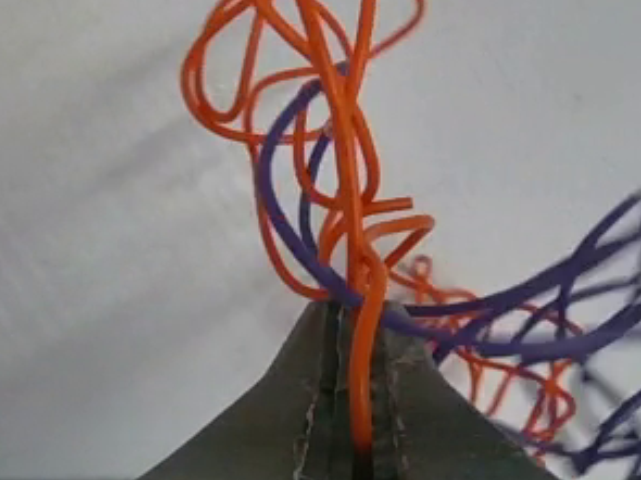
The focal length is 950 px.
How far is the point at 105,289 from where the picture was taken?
0.762ft

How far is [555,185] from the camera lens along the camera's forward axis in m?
0.265

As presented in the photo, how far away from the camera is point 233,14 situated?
0.779ft

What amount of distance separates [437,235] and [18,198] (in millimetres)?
108

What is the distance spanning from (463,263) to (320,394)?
16.2 centimetres

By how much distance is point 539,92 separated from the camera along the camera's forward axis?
264 mm

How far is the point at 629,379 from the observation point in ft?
0.897

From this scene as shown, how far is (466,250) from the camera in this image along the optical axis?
258 mm

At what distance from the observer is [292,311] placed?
9.65 inches

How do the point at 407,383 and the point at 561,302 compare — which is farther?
the point at 561,302

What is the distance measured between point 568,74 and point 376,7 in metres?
0.061

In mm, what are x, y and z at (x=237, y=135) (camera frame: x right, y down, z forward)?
(-21, -26, 239)

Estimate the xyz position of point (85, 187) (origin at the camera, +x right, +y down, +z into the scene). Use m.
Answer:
(-0.057, -0.013, 0.231)

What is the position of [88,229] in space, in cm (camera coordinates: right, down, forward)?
(-5.6, -0.3, 23.1)

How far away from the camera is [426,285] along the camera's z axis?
25.2 centimetres

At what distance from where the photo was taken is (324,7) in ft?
0.806

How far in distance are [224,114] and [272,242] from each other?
3.5cm

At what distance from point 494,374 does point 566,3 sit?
109 mm
